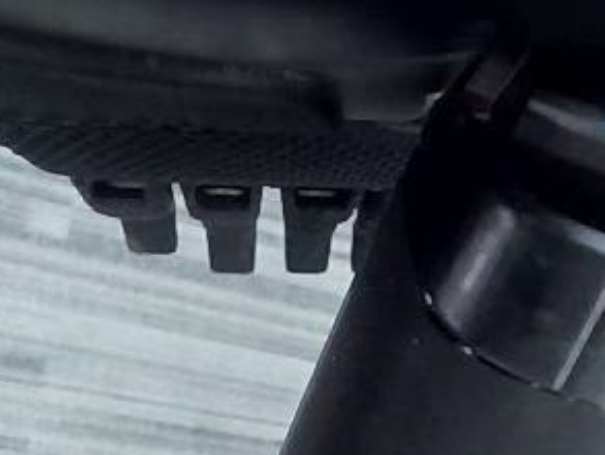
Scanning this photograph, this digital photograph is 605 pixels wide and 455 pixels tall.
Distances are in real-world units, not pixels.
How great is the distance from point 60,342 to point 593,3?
59.5 centimetres

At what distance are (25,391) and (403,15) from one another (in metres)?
0.59

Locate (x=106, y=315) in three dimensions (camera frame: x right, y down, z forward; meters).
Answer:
(-0.187, 0.085, 0.593)

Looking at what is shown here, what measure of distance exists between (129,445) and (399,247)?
568mm

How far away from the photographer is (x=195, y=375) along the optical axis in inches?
23.47

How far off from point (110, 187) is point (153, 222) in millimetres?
23

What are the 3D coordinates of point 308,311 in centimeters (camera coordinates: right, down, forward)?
(0.6, 8.9, 65.3)

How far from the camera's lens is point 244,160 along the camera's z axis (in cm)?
8.6

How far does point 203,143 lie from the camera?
0.08m

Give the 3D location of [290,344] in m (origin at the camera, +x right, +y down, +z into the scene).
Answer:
(-0.013, 0.121, 0.633)

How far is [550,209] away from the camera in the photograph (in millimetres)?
45

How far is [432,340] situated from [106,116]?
3.8cm

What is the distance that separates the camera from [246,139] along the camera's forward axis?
0.08 m

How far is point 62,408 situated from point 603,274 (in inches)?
23.04

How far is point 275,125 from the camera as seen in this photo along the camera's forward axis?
0.213 ft

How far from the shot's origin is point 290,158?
0.08m

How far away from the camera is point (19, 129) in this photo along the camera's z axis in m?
0.08

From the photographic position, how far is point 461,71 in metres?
0.05
